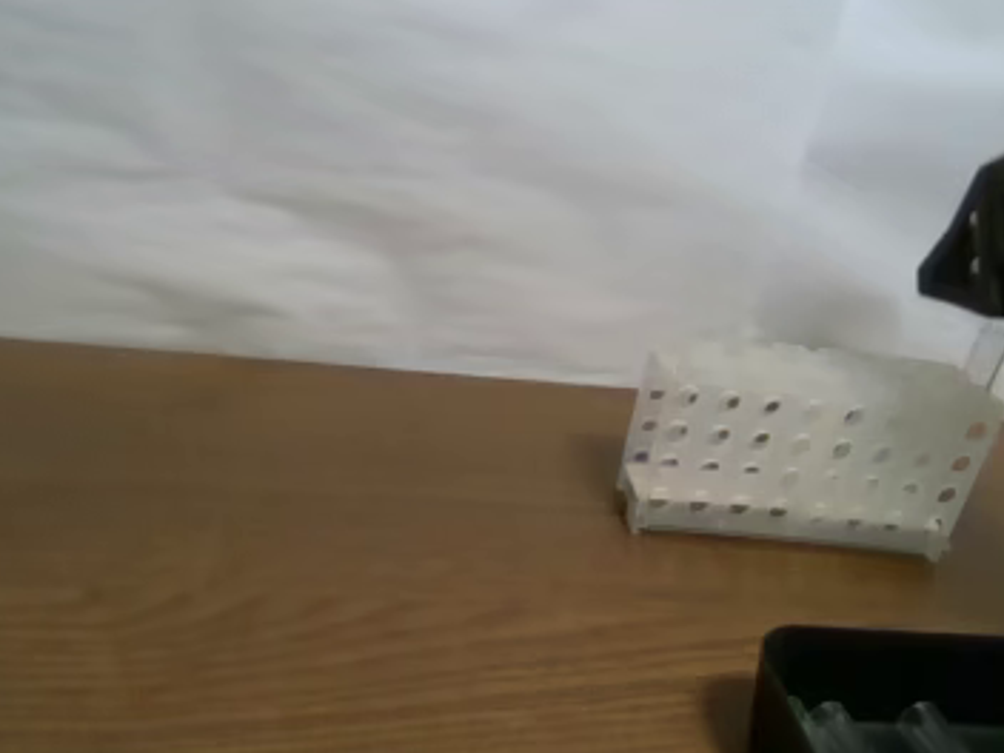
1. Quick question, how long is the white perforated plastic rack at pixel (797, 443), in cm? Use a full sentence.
The real-world length of the white perforated plastic rack at pixel (797, 443) comes to approximately 19.3 cm.
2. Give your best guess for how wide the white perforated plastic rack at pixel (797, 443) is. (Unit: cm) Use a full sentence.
Edge to edge, the white perforated plastic rack at pixel (797, 443) spans 10.2 cm.
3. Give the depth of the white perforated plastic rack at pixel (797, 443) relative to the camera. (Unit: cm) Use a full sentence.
From the lens, the white perforated plastic rack at pixel (797, 443) is about 47.9 cm away.
